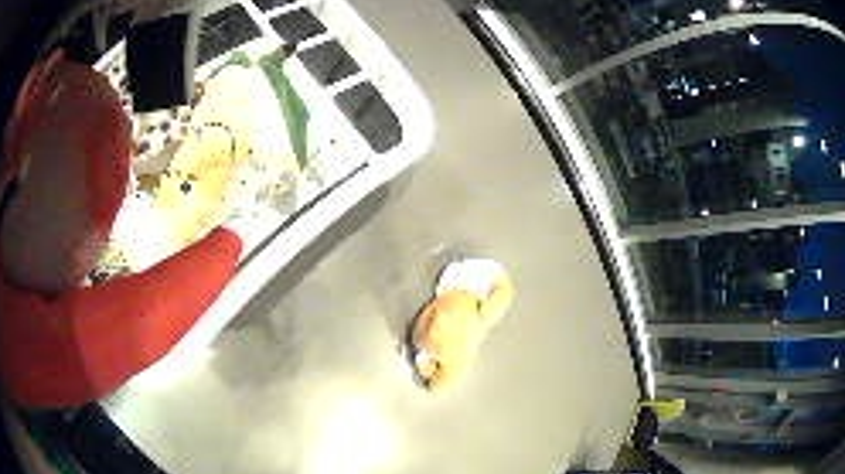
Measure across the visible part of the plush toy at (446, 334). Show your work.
Actual span ≈ 19.6 cm
Endpoints: (419, 377), (493, 262)
Apparent span = √((493 - 419)² + (377 - 262)²) = 137 px
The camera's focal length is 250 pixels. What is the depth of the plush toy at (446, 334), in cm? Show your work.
Distance from the camera = focal length × actual span / apparent span = 250 × 19.6 / 137 = 35.8 cm
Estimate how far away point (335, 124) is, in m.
0.273
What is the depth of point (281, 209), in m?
0.242
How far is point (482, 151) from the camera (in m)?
0.457
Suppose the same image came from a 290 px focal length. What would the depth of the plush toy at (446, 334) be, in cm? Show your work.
Distance from the camera = focal length × actual span / apparent span = 290 × 19.6 / 137 = 41.5 cm
